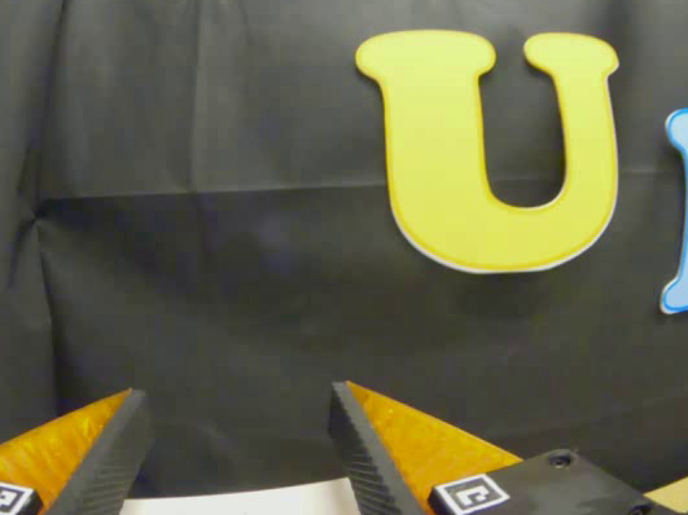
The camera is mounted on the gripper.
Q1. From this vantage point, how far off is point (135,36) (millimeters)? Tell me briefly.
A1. Roughly 503 mm.

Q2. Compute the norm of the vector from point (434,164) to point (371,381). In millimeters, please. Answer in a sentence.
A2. I'd say 324 mm.

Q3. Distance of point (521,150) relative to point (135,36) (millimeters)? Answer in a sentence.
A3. That's roughly 603 mm.

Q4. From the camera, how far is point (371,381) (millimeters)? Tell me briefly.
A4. 540 mm, roughly.

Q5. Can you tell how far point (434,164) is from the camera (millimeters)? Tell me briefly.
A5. 484 mm, roughly.

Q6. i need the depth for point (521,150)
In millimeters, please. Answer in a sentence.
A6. That's 475 mm.

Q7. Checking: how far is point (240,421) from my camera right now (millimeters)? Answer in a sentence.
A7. That's 566 mm.

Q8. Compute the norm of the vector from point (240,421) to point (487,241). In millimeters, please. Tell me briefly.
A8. Roughly 445 mm.

